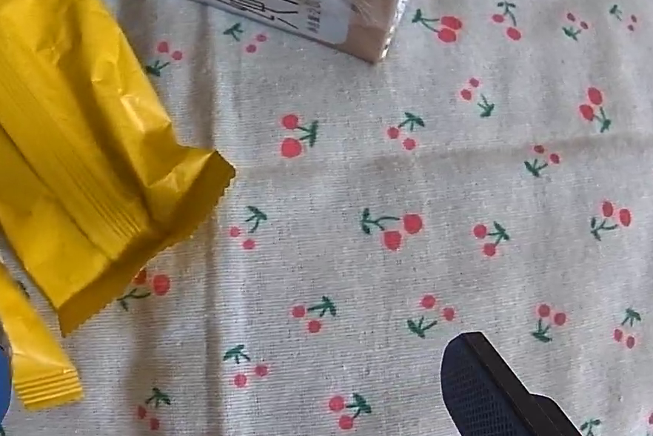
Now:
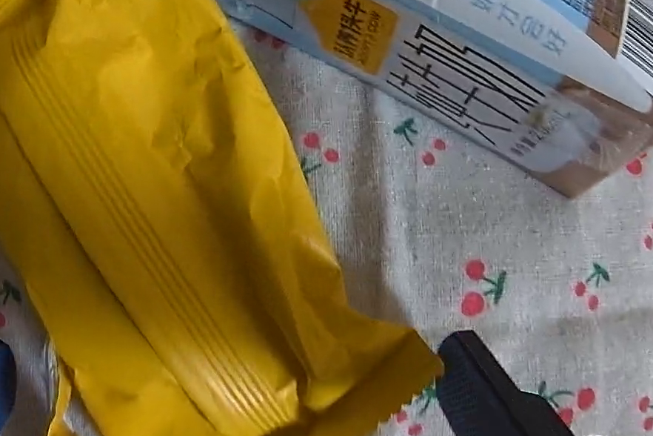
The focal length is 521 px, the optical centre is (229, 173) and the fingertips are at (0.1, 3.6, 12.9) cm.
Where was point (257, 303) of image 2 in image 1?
[106, 144]
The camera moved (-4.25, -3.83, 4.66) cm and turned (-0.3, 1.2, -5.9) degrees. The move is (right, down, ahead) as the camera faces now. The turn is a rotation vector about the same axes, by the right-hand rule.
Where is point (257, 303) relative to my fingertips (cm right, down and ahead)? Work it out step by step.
Match in image 1: (106, 144)
Lens distortion: small
Corrected for the turn = (106, 144) rotated by (0.3, -1.2, 5.9) degrees = (98, 128)
Parallax in y = 128 − 303 = -175 px
Pixels from centre = 128 − 173 = -45 px
Depth = (focal length × move down − pixels from centre × move ahead) ÷ parallax = (521 × (-3.83) − (-45) × 4.66) ÷ (-175) = (-1995.43 − (-209.7)) ÷ (-175) = -1785.73 ÷ (-175) = 10.2 cm
Right of the camera = (x − centre x) × depth ÷ focal length = (257 − 229) × 10.2 ÷ 521 = 0.5 cm
Down from the camera = (y − centre y) × depth ÷ focal length = (303 − 173) × 10.2 ÷ 521 = 2.5 cm
From the fingertips = (right, down, depth) − fingertips = (0.5, 2.5, 10.2) − (0.1, 3.6, 12.9) = (0.4, -1.1, -2.7) cm
Between the fingers? maybe
